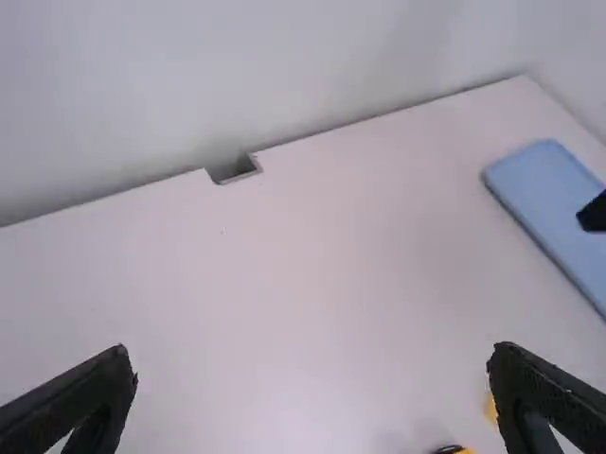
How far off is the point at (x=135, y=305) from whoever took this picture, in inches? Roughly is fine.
13 in
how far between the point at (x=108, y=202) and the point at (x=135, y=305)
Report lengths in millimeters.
118 mm
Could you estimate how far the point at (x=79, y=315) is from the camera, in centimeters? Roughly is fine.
32 cm
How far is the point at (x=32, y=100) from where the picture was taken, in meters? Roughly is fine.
0.29 m
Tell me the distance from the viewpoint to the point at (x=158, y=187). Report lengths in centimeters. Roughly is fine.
41 cm
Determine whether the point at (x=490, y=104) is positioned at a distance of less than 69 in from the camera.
yep
